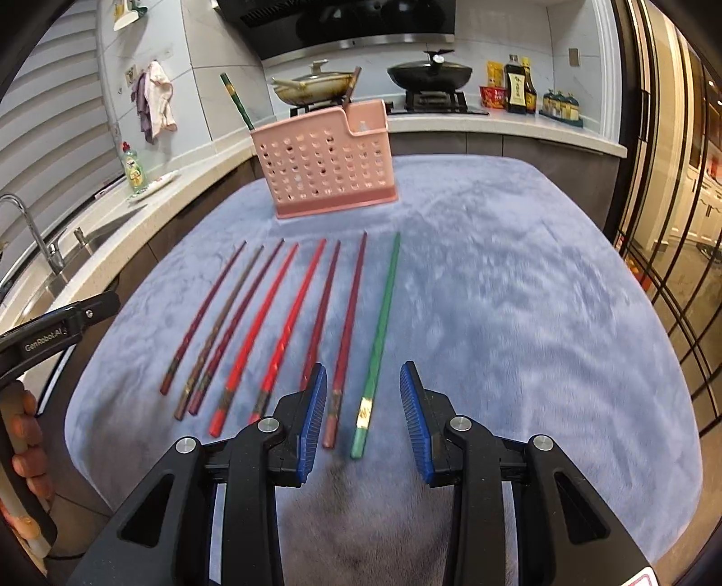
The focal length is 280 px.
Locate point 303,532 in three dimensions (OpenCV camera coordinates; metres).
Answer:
(-0.034, 0.129, 0.115)

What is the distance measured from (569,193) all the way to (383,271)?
0.919 m

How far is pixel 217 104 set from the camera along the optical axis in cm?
71.6

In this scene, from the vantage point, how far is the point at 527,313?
0.197 meters

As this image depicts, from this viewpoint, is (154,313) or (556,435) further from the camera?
(154,313)

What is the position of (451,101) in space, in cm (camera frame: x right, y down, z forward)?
(32.8, -74.7, 80.2)

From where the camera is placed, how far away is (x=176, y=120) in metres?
0.662

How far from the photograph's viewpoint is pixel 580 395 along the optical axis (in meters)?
0.139

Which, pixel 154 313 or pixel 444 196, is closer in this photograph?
pixel 154 313

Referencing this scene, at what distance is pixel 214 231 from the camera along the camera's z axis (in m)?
0.429

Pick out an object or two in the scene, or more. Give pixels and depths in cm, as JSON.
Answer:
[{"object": "blue cloth", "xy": [497, 316], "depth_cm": 20.2}, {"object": "green chopstick", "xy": [378, 343], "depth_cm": 20.4}]

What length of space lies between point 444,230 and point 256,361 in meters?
0.239

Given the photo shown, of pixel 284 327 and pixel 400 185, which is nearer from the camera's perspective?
pixel 284 327

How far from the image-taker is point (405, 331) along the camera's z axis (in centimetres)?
21.0

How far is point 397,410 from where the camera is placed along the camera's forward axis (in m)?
0.166

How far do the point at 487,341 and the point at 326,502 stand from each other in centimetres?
15.3

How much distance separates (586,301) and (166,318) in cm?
44.6

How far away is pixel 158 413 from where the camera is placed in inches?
7.21
